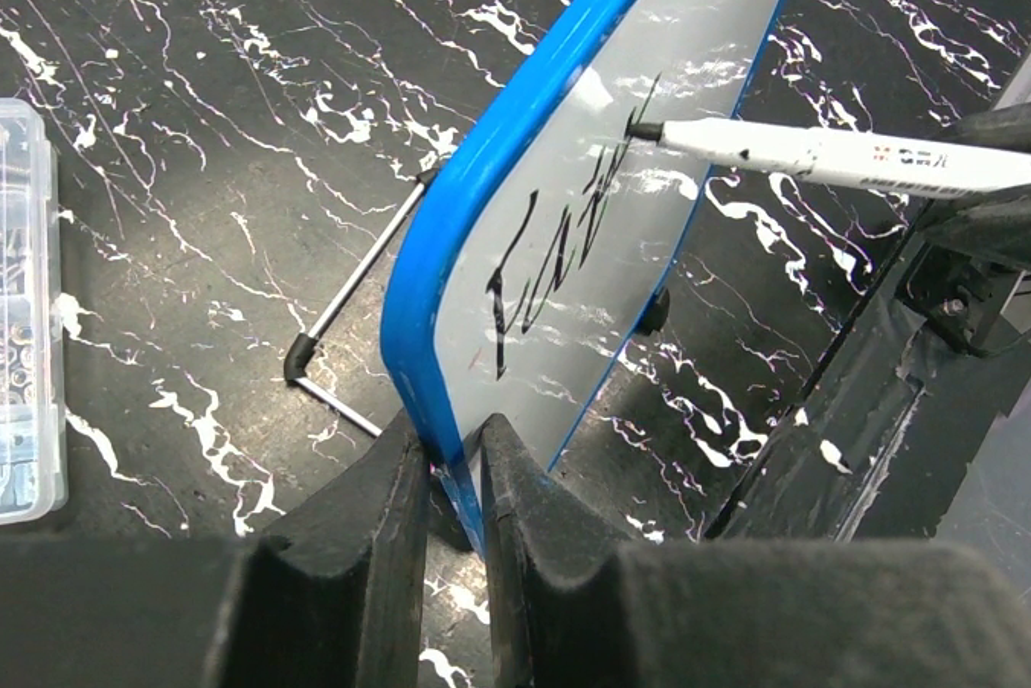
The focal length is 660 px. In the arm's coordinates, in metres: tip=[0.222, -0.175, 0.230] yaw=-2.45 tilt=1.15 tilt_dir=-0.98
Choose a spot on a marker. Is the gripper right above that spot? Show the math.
Marker: pixel (868, 160)
Going straight down, the gripper lands at: (453, 421)
Offset right in the image: about 0.070 m
Offset up in the image: about 0.046 m
Image right, in the arm's axes = (cos(yaw), sin(yaw)) = (cos(-2.45), sin(-2.45)) = (-0.770, -0.638)
Image up, in the arm's axes = (-sin(yaw), cos(yaw)) = (0.638, -0.770)
Move = offset right * image right + offset up * image up = 0.070 * (-0.770, -0.638) + 0.046 * (0.638, -0.770) = (-0.025, -0.080) m
New position = tip + move = (0.222, -0.175) + (-0.025, -0.080) = (0.197, -0.255) m
Length of the move = sqrt((-0.025)^2 + (-0.080)^2) = 0.084 m
Lined up (within 0.02 m)? 0.084 >= 0.02, so no
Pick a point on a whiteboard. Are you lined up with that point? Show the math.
Whiteboard: pixel (554, 214)
Going straight down, the gripper lands at: (453, 421)
Offset right in the image: about 0.006 m
Offset up in the image: about 0.028 m
Image right, in the arm's axes = (cos(yaw), sin(yaw)) = (cos(-2.45), sin(-2.45)) = (-0.770, -0.638)
Image up, in the arm's axes = (-sin(yaw), cos(yaw)) = (0.638, -0.770)
Move = offset right * image right + offset up * image up = 0.006 * (-0.770, -0.638) + 0.028 * (0.638, -0.770) = (0.013, -0.025) m
New position = tip + move = (0.222, -0.175) + (0.013, -0.025) = (0.235, -0.200) m
Length of the move = sqrt(0.013^2 + (-0.025)^2) = 0.028 m
Lined up (within 0.02 m)? 0.028 >= 0.02, so no
